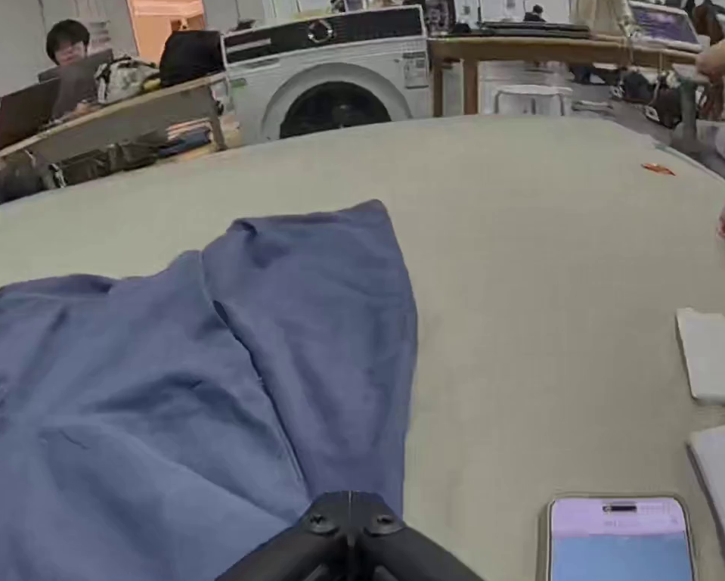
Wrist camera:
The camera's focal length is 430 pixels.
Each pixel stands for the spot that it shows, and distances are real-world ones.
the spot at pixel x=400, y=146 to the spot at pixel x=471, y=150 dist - 13.2 centimeters
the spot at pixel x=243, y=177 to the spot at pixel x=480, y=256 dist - 48.9 centimeters
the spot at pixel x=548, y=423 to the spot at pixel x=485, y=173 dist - 43.2 centimeters
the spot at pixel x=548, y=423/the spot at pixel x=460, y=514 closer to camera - the spot at pixel x=460, y=514
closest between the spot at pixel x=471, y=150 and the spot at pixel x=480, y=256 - the spot at pixel x=480, y=256
